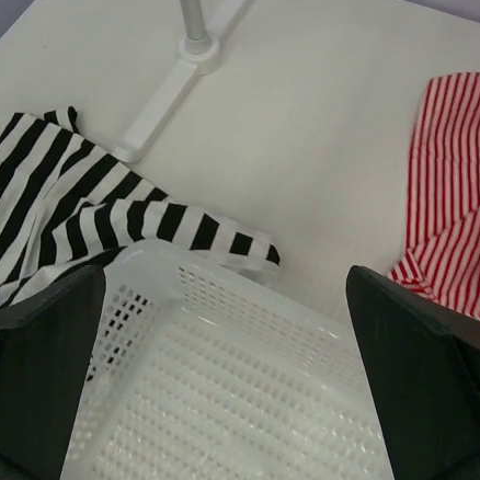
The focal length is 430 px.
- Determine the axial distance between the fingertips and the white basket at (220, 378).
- 0.076 metres
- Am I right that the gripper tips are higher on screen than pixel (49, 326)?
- yes
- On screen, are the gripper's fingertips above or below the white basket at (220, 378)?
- above
